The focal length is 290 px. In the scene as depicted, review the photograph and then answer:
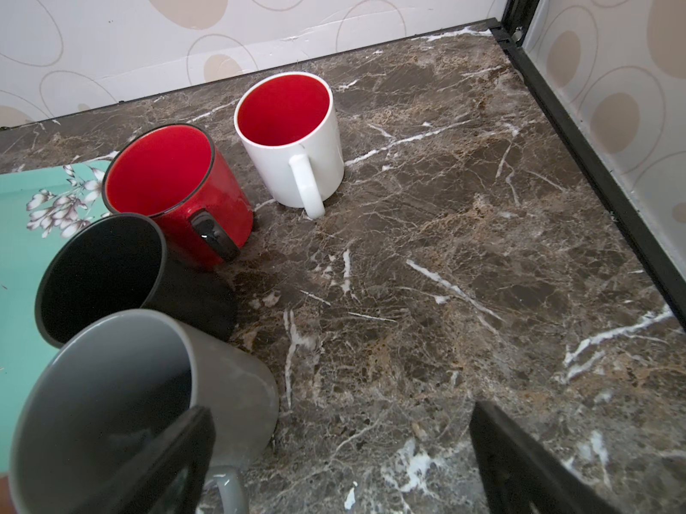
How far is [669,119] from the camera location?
0.26 metres

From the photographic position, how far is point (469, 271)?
0.790 ft

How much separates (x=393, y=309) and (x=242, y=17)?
405mm

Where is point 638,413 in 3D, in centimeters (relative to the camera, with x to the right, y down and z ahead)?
(19.3, 9.6, 18.8)

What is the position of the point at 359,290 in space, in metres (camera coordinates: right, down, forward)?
(0.015, 0.027, 0.247)

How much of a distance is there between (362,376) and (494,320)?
110 millimetres

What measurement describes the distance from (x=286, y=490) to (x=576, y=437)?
0.19 meters

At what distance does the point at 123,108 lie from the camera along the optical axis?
0.40 meters

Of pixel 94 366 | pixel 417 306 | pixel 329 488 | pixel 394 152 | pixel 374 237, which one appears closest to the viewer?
pixel 94 366

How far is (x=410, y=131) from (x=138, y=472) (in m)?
0.33

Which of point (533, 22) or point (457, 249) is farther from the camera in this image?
point (533, 22)

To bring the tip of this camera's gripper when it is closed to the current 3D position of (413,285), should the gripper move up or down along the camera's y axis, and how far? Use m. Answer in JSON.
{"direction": "up", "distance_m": 0.027}

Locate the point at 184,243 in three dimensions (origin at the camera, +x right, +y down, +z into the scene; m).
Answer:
(-0.122, -0.009, 0.220)

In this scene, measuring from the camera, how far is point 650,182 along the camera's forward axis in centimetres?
28.3

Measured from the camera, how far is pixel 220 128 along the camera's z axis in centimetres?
35.7

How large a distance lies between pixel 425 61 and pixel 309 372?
366mm

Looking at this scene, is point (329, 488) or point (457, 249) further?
point (457, 249)

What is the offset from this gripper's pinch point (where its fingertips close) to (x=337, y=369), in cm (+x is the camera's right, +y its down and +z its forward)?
(-0.3, 3.1, 12.8)

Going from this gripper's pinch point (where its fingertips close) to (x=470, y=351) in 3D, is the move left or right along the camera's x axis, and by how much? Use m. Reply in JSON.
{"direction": "right", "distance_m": 0.096}

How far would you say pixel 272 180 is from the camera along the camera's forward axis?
9.93 inches

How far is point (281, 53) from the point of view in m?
0.41

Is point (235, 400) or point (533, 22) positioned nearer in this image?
point (235, 400)

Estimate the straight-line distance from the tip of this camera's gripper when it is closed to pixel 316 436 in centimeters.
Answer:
13.3

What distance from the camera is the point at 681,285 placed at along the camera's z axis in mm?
252

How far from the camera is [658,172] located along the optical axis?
27.5 centimetres

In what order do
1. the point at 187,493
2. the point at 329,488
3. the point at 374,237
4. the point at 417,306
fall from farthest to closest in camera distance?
the point at 374,237
the point at 417,306
the point at 329,488
the point at 187,493

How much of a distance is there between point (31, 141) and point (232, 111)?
0.29 m
